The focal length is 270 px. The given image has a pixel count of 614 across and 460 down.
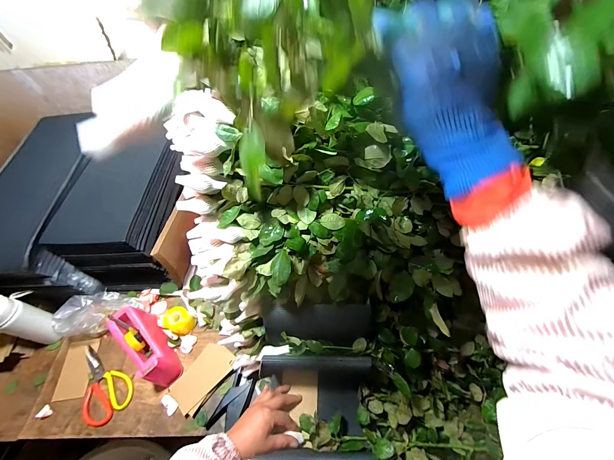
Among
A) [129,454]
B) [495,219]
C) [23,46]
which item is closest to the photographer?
[495,219]

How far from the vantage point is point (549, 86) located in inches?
7.82

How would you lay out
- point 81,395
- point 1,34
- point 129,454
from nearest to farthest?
point 81,395 → point 1,34 → point 129,454

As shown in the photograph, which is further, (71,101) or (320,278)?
(71,101)

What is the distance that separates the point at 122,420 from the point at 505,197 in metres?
0.881

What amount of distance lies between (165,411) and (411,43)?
0.835 m

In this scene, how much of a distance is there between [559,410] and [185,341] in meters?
0.755

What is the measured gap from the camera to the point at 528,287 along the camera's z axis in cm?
23.9

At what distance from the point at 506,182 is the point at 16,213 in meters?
1.085

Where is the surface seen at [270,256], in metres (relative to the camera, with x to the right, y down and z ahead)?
(-0.064, 0.047, 0.488)

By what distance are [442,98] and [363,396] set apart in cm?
59.3

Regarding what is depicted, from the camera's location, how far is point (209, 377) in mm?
683

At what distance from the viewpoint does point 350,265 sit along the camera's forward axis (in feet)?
1.600

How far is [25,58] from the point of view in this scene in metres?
0.886

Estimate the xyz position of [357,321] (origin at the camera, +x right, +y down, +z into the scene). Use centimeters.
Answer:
(10.4, 18.6, 55.7)

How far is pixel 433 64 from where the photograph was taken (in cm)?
22.4

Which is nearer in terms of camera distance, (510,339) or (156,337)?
(510,339)

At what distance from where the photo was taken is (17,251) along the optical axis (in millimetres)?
718

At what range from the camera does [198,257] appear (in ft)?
1.661

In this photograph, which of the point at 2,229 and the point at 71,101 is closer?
the point at 2,229

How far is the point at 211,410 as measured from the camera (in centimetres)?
65.2

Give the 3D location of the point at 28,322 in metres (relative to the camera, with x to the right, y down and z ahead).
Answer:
(-0.819, 0.272, 0.802)

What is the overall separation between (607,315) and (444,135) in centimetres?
19.1
